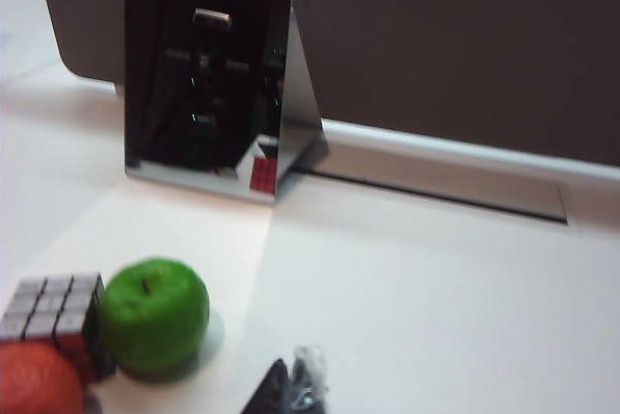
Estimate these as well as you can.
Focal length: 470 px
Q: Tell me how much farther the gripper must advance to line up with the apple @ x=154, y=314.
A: 17.0 centimetres in the pointing direction.
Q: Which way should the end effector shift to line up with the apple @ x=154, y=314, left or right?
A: Left, I think.
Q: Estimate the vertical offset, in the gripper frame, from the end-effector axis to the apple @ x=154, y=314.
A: It's 16.9 centimetres down in the gripper's frame.
